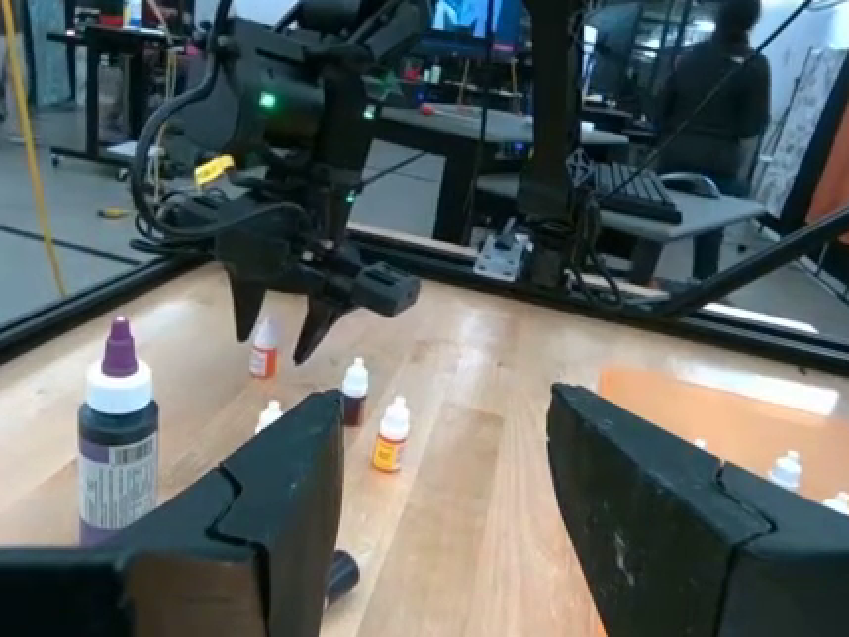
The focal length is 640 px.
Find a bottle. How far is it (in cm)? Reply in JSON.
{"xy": [119, 420], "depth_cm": 27.7}
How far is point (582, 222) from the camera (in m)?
0.725
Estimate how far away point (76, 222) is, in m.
3.514
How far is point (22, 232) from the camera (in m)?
3.215
